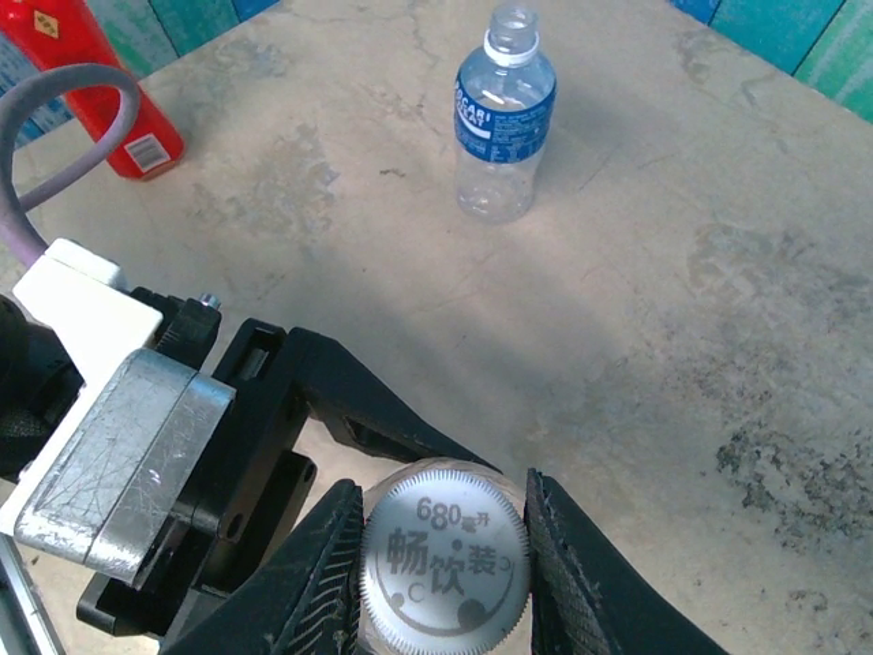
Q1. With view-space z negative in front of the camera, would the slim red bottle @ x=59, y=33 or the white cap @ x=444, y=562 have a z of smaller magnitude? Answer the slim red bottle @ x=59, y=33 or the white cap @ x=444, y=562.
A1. the white cap

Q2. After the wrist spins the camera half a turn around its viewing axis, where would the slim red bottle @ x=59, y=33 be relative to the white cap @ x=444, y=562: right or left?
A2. right

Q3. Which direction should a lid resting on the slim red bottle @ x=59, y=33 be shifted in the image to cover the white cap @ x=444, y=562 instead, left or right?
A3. right

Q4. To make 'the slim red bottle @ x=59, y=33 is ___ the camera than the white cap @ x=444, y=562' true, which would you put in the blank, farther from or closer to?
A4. farther from

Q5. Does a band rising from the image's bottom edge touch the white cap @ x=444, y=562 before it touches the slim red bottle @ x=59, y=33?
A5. yes

